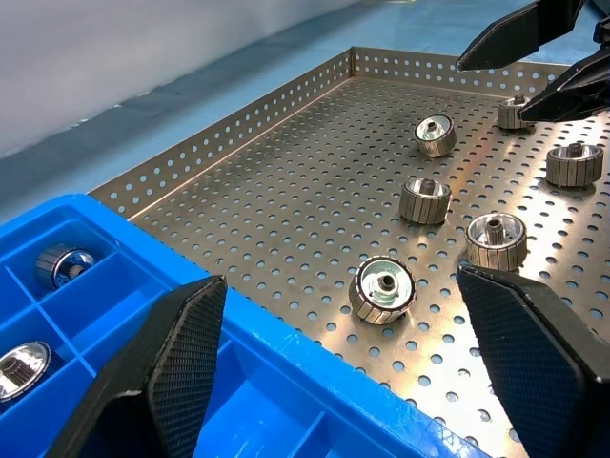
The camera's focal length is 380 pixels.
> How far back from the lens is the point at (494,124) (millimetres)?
406 millimetres.
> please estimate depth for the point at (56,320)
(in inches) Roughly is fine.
9 inches.
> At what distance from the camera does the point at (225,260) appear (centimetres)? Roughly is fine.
30 centimetres.
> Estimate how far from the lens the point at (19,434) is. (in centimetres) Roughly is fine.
18 centimetres.
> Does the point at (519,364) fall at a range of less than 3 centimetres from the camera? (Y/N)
N.
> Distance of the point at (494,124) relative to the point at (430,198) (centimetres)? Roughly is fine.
19 centimetres.
